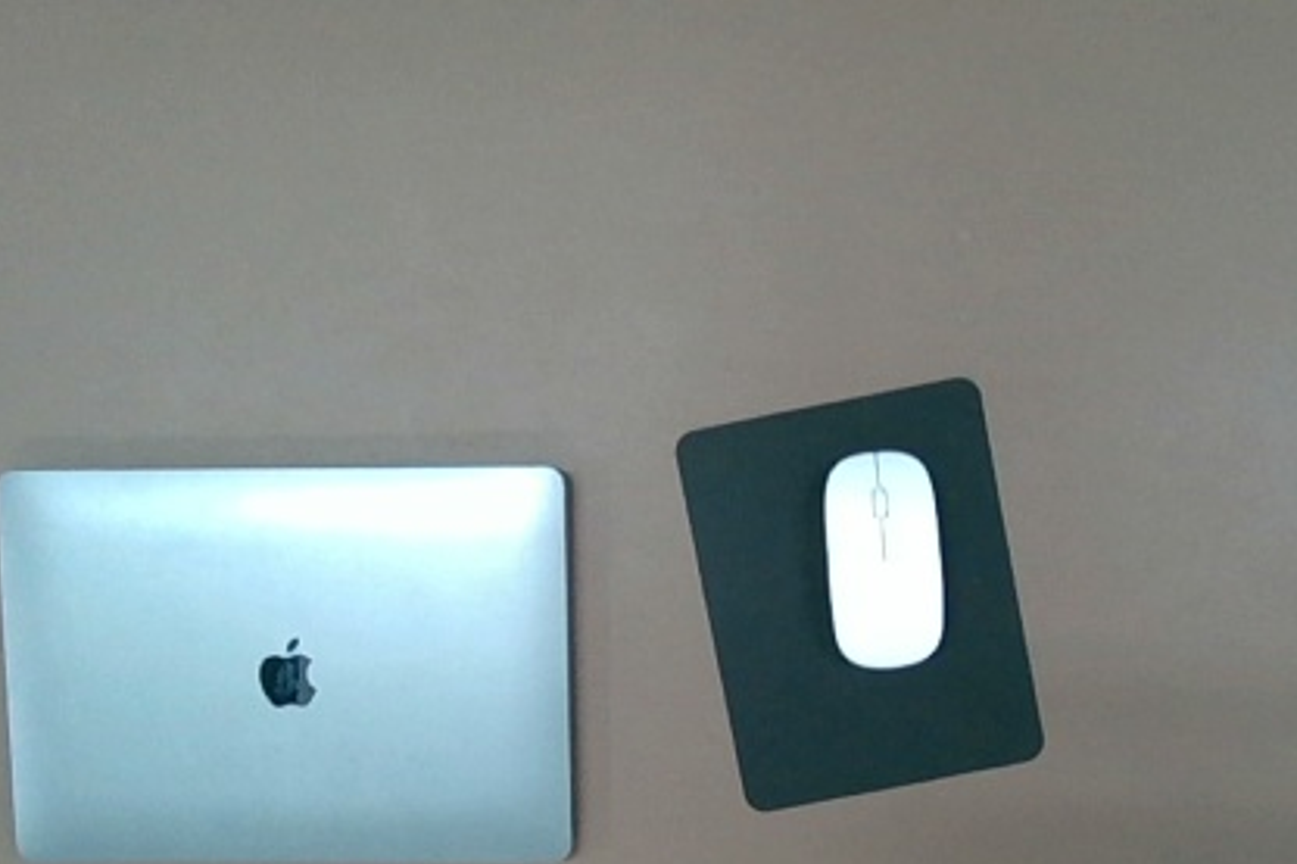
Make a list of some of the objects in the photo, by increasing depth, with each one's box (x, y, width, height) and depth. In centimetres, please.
white computer mouse: [823, 449, 122, 222], 63.3 cm
black mouse pad: [677, 381, 364, 430], 65.3 cm

